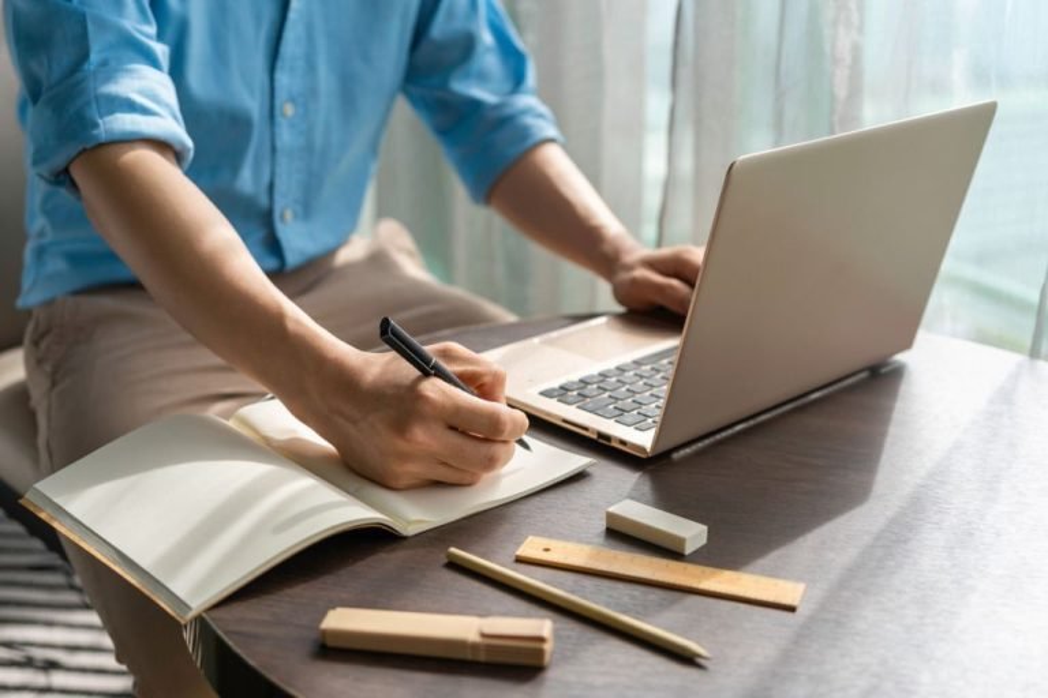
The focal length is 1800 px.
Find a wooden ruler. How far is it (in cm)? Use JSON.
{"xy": [663, 571], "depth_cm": 97.4}
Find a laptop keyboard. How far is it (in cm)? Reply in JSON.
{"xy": [621, 390], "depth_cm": 120.1}
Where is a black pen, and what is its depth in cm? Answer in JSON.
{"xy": [423, 359], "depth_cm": 107.4}
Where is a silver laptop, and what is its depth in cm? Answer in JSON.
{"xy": [770, 291], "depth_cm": 108.2}
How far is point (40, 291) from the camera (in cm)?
149.6
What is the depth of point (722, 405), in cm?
111.9
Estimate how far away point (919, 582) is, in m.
0.973
